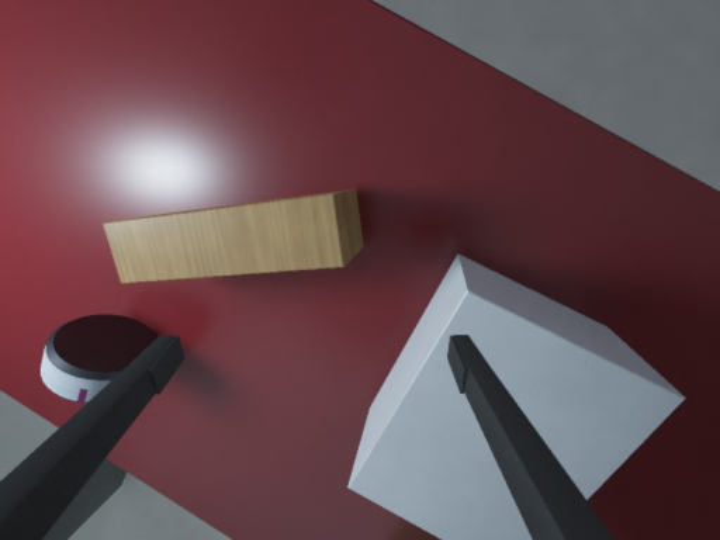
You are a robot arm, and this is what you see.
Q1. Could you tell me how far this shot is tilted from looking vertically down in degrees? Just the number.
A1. 20

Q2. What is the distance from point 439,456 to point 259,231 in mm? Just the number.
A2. 184

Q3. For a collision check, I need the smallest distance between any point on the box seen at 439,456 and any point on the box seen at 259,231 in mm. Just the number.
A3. 69

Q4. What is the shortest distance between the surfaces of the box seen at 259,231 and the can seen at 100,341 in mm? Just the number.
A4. 79

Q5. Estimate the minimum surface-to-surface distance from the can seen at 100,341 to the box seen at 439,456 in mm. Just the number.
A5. 199

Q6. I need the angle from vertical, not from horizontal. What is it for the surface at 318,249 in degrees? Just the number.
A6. 90

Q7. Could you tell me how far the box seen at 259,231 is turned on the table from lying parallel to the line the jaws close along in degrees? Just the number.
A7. 8

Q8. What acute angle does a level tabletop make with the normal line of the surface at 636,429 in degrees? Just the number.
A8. 90

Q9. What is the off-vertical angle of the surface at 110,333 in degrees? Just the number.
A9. 0

